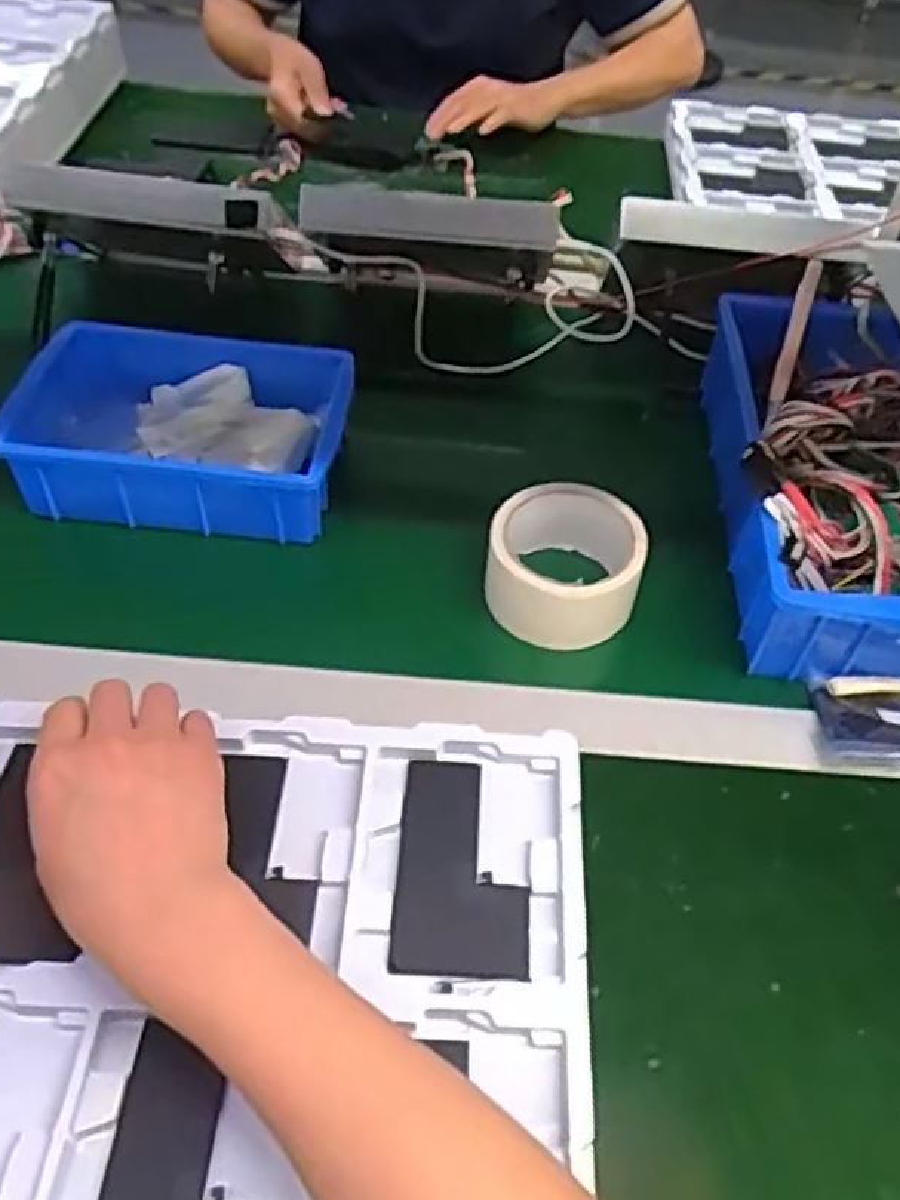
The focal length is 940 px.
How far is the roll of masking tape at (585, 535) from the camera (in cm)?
57.7
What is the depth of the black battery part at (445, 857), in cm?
46.3
